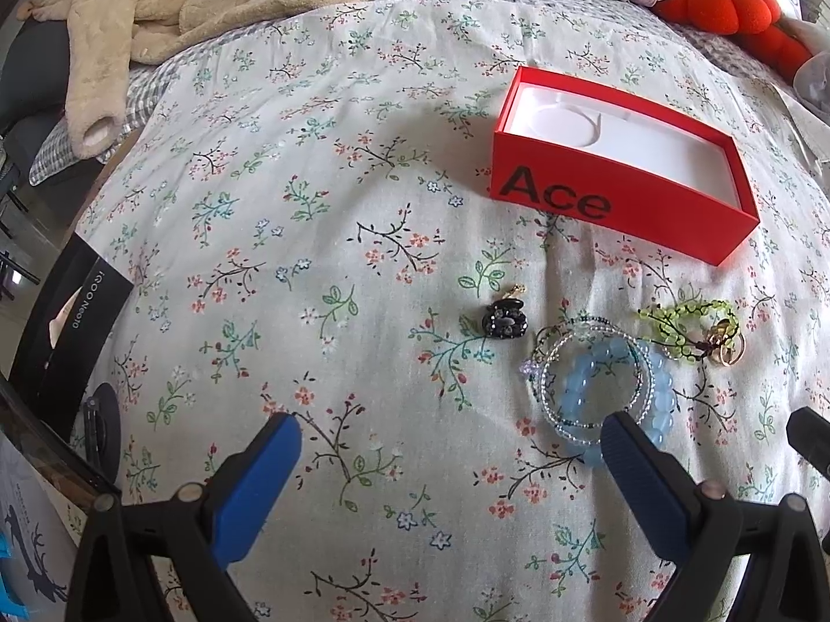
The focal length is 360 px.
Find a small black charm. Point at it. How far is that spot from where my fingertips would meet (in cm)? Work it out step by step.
Where the fingertips would meet: at (447, 408), depth ≈ 13.1 cm
Small black charm: at (505, 321), depth ≈ 18.3 cm
Forward = object depth - fingertip depth = 18.3 - 13.1 = 5.2 cm
Right of the fingertips ≈ 3.0 cm
Down from the fingertips ≈ -3.2 cm
Distance = sqrt(forward^2 + right^2 + down^2) = sqrt(5.2^2 + 3.0^2 + (-3.2)^2) = 6.8 cm
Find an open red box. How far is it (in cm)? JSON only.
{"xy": [623, 202], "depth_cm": 19.1}
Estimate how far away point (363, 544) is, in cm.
13.9
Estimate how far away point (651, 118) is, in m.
0.204
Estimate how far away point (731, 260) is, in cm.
20.1
